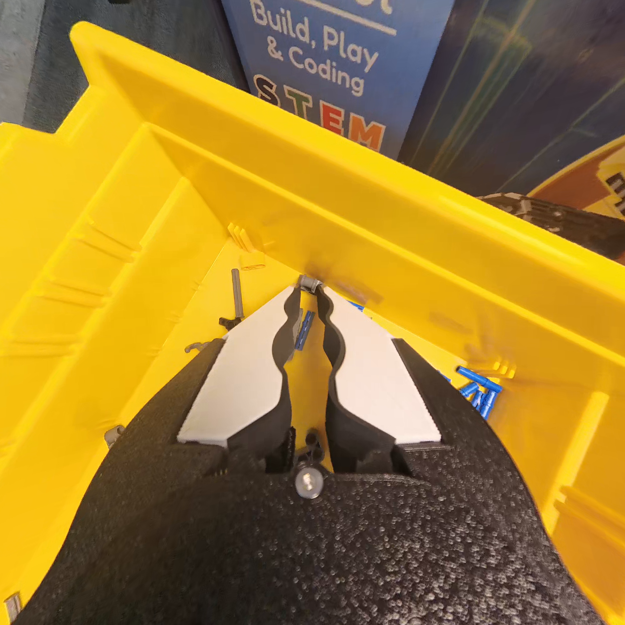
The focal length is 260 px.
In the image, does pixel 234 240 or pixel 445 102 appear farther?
pixel 234 240

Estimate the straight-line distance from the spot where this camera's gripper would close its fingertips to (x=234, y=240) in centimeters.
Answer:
5.4

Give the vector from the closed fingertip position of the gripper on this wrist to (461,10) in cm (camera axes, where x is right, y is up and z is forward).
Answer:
(3.1, 4.8, -9.8)

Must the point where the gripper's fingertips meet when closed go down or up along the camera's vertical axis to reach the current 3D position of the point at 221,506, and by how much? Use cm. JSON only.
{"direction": "down", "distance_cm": 5.0}

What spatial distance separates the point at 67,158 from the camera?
0.083 m

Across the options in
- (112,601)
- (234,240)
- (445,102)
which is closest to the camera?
(112,601)

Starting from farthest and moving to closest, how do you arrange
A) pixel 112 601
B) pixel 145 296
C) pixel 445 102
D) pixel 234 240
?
1. pixel 234 240
2. pixel 145 296
3. pixel 445 102
4. pixel 112 601

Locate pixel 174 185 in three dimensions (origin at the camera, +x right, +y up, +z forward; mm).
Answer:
(-63, 58, 120)

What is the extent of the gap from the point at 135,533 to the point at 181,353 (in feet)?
0.404

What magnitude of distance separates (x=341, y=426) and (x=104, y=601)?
52 millimetres

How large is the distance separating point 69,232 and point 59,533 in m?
0.171

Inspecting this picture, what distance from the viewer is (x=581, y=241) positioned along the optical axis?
8.1cm

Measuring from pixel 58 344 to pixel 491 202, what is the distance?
0.563ft

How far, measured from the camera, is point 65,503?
0.149 metres

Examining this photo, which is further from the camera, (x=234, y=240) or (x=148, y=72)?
(x=234, y=240)

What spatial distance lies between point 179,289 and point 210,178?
7.0 cm

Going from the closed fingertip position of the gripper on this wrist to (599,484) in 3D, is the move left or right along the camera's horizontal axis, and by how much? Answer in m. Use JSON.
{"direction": "right", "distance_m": 0.090}

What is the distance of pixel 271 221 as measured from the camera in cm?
11.4

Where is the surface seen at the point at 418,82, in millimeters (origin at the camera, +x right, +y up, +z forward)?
(27, 59, 68)

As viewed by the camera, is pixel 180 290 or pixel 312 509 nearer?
pixel 312 509

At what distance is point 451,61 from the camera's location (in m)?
0.062

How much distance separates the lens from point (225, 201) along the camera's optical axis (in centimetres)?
12.1

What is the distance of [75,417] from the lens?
131mm

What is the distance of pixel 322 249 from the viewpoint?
0.112 metres

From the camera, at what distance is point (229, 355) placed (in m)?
0.087

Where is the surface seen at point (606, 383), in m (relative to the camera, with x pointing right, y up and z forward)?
(0.100, -0.024, 0.089)

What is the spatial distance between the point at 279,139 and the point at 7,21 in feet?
6.370
